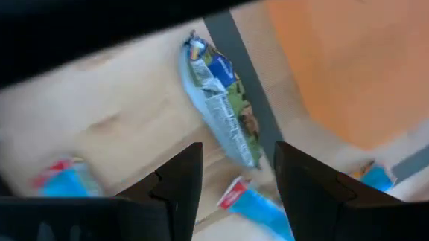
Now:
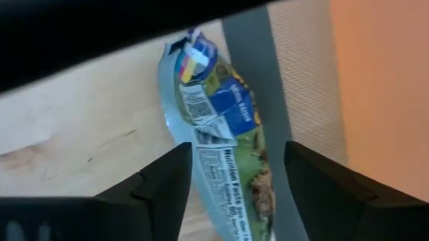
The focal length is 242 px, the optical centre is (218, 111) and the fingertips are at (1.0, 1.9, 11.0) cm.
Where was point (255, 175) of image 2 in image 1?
[241, 109]
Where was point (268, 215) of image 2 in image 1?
[254, 130]
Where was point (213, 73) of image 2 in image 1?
[207, 52]
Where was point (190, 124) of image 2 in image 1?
[199, 86]
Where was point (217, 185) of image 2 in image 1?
[221, 120]
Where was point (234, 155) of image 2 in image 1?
[227, 99]
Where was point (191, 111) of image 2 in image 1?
[198, 76]
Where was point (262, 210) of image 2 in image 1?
[250, 128]
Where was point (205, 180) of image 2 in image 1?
[214, 119]
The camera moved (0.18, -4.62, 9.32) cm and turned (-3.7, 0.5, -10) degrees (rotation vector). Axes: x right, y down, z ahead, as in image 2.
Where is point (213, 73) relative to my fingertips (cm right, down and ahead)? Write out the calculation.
Same point in image 1: (207, 52)
Lens distortion: small
Without the rotation = (207, 52) rotated by (3.7, -0.5, 10) degrees = (217, 34)
Disparity in y = 34 − 73 = -39 px
Pixels from centre = 34 − 111 = -77 px
Depth = (focal length × move down − pixels from centre × move ahead) / disparity = (242 × (-4.62) − (-77) × 9.32) / (-39) = (-1118.04 − (-717.64)) / (-39) = -400.4 / (-39) = 10.3 cm
Right of the camera = (x − centre x) × depth / focal length = (213 − 218) × 10.3 / 242 = -0.2 cm
Down from the camera = (y − centre y) × depth / focal length = (73 − 111) × 10.3 / 242 = -1.6 cm
From the fingertips = (right, down, depth) − fingertips = (-0.2, -1.6, 10.3) − (1.0, 1.9, 11.0) = (-1.2, -3.5, -0.7) cm
Between the fingers? no
